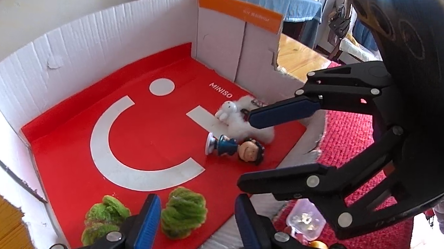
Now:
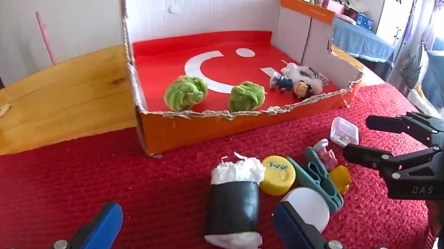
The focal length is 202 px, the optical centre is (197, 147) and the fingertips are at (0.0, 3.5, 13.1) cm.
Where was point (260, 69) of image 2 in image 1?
[187, 116]
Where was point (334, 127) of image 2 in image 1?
[294, 215]
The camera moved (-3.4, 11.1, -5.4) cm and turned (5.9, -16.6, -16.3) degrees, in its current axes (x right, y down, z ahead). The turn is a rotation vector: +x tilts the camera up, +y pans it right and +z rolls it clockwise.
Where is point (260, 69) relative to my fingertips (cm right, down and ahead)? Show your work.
In image 1: (187, 116)
Lens distortion: too large to triangulate
Estimated depth ≈ 27.0 cm
Right of the camera ≈ 9.2 cm
Down from the camera ≈ -11.4 cm
From the fingertips = (right, down, depth) - fingertips = (9.2, -11.4, 27.0) - (0.0, 3.5, 13.1) = (9.2, -14.9, 13.9) cm
Between the fingers? no
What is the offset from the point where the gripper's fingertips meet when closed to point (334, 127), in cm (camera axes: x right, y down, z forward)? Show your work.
In image 1: (294, 215)
Lens distortion: too large to triangulate
Estimated depth ≈ 17.8 cm
Right of the camera ≈ 14.5 cm
Down from the camera ≈ -2.1 cm
From the fingertips = (right, down, depth) - fingertips = (14.5, -2.1, 17.8) - (0.0, 3.5, 13.1) = (14.5, -5.6, 4.7) cm
Between the fingers? no
